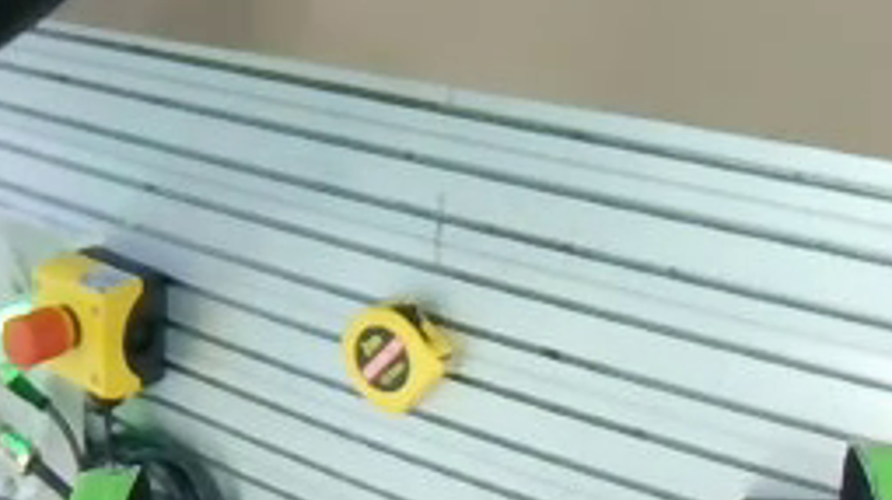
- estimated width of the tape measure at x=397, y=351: 2 in
